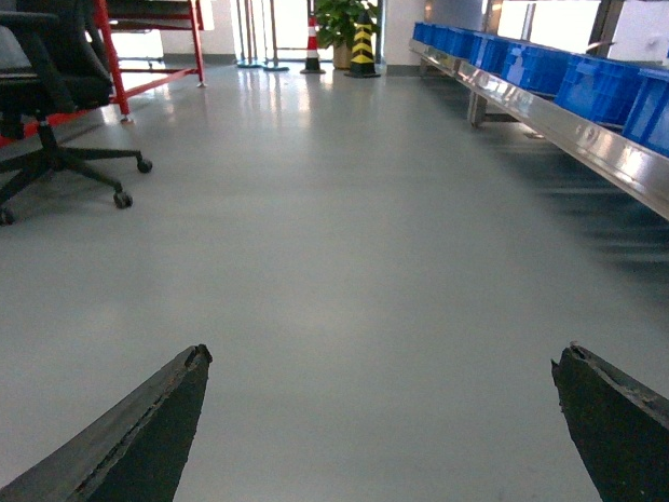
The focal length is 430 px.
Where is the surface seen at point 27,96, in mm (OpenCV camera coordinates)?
(-945, -475, 1354)

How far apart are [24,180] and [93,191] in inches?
9.46

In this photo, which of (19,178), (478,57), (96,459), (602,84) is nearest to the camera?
(96,459)

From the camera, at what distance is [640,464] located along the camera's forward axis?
0.240 feet

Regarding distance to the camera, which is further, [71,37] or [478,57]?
[478,57]

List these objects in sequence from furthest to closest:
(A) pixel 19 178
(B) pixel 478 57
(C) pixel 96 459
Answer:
(B) pixel 478 57 → (A) pixel 19 178 → (C) pixel 96 459

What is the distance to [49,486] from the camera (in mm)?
63

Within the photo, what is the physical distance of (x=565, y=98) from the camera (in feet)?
4.63

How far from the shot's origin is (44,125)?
162.6 centimetres

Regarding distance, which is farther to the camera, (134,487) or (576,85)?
(576,85)

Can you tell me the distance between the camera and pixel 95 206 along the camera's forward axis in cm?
161.6

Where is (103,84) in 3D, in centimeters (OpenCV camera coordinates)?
(-81.0, -58.2, 153.5)

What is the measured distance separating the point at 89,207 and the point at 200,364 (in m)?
1.75

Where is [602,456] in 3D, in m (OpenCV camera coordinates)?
(0.052, 0.040, 0.083)

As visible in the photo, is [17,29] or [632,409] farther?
[17,29]

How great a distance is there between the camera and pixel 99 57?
1.61 m

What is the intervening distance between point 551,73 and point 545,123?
30.2cm

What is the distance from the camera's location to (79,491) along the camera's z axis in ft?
0.21

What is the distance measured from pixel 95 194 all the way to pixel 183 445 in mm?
1875

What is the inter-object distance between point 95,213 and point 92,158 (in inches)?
16.84

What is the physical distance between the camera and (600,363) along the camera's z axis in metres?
0.09

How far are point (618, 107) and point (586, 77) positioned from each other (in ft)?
0.55

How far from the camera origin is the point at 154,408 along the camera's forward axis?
79mm
